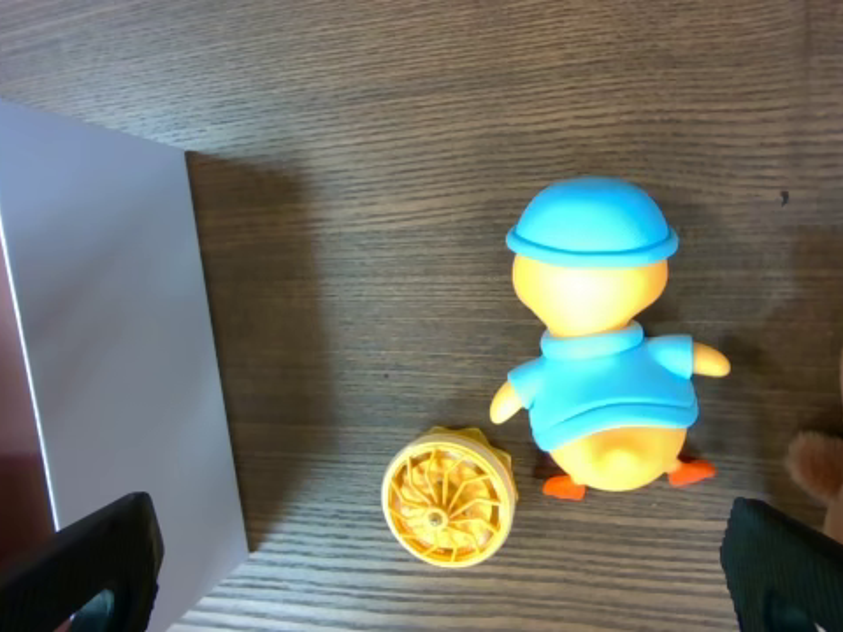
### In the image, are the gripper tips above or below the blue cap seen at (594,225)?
In the image, the gripper tips are below the blue cap seen at (594,225).

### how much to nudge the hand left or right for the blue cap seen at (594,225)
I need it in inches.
Close to 1.7 inches right.

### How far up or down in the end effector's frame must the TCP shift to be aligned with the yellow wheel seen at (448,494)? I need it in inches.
Go 3.1 inches down.

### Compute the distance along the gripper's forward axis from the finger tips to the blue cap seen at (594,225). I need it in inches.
3.8 inches in the pointing direction.

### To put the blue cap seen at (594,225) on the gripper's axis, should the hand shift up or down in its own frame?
Shift up.

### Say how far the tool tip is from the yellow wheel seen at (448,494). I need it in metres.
It's 0.122 metres.

